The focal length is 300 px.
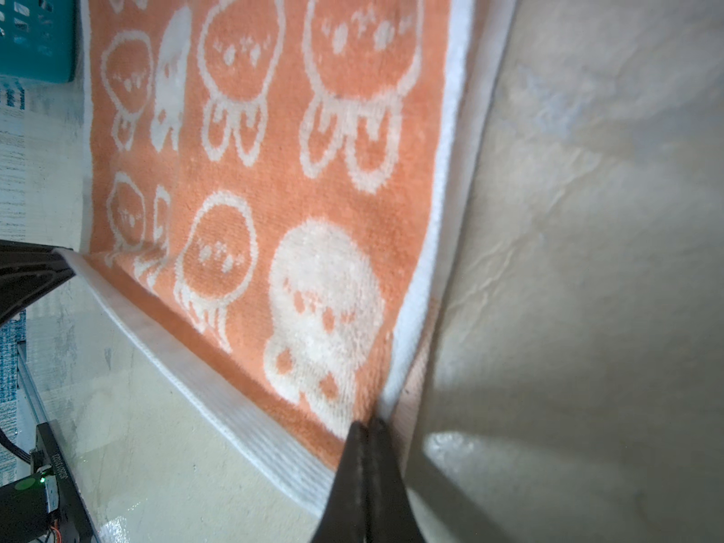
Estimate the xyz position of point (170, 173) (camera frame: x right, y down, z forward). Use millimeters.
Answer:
(-100, -48, 162)

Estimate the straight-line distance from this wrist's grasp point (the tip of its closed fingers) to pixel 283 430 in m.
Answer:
0.040

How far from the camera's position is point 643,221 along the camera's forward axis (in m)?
0.059

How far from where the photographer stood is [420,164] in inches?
3.15

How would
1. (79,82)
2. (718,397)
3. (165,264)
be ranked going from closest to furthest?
(718,397) → (165,264) → (79,82)

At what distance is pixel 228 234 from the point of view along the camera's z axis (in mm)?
131

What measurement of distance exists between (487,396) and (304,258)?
0.223ft

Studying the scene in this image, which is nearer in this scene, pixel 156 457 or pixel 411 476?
pixel 411 476

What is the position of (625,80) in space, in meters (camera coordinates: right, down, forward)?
(0.053, -0.036, 0.060)

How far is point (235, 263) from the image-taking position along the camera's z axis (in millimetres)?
129

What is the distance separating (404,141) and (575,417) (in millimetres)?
74

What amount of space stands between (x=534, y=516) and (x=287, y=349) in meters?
0.085

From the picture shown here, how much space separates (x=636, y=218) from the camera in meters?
0.060

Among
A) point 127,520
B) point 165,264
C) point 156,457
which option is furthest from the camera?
point 127,520

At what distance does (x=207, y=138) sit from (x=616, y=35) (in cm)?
14.5

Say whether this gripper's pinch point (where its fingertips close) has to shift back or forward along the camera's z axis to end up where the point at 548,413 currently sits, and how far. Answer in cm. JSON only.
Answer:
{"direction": "back", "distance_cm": 2.4}

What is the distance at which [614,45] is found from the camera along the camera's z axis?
0.060 m

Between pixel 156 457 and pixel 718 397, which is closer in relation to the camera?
pixel 718 397

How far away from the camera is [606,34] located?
0.061 m

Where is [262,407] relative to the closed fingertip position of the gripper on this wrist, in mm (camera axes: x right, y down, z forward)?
(-41, 2, 30)

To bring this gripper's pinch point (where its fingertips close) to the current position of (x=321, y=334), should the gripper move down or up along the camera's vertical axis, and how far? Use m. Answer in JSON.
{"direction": "up", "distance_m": 0.030}

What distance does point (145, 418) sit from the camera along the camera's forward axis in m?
0.216

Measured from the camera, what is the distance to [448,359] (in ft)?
0.279

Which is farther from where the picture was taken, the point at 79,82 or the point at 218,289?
the point at 79,82

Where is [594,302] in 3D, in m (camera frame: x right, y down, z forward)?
(0.050, 0.006, 0.065)

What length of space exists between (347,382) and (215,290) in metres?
0.075
